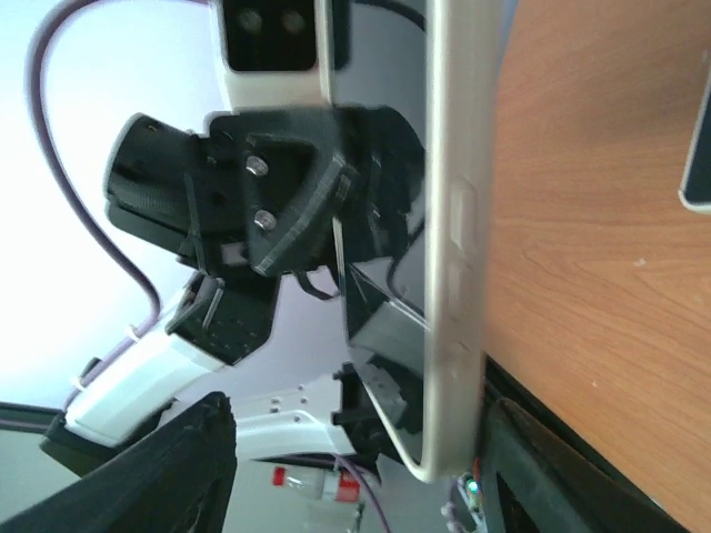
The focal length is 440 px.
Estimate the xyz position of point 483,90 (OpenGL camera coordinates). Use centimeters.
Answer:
(2.1, 2.8, -7.0)

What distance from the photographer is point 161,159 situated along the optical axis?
242 millimetres

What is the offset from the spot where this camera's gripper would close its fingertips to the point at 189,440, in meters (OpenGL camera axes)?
(-0.031, 0.001, 0.019)

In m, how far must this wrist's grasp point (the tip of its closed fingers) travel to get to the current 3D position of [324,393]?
0.33

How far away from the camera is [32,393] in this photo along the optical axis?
722mm

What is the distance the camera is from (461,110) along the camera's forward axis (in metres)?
0.07

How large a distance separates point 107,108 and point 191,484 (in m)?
0.69

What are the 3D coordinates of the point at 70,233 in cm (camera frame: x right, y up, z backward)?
(-43.8, 4.7, -66.2)

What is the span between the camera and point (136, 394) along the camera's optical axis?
14.04 inches

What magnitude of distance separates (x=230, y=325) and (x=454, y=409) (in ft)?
0.78

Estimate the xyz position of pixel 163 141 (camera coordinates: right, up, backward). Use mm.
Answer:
(-108, 69, -244)

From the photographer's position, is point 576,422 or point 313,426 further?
point 313,426

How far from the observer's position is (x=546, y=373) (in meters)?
0.37

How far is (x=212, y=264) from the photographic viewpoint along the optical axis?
0.19 metres

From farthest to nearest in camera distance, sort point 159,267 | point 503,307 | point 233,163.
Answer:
point 159,267 > point 503,307 > point 233,163

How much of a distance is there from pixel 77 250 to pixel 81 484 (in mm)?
730

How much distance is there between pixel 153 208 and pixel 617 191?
330 millimetres

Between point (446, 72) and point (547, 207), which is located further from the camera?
point (547, 207)

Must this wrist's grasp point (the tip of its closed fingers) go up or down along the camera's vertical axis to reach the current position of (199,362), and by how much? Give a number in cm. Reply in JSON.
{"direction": "down", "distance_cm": 4.1}

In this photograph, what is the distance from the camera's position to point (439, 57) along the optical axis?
0.07 m

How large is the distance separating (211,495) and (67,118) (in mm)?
715

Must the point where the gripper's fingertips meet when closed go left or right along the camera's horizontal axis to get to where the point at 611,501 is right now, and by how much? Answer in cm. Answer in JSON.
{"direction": "right", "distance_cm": 3.2}

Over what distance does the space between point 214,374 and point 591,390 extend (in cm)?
59.9

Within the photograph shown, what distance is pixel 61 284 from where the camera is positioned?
68.0 centimetres

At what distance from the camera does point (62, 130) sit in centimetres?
63.2

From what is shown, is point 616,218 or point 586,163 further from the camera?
point 586,163

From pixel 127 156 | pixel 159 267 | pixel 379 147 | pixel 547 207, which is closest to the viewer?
pixel 379 147
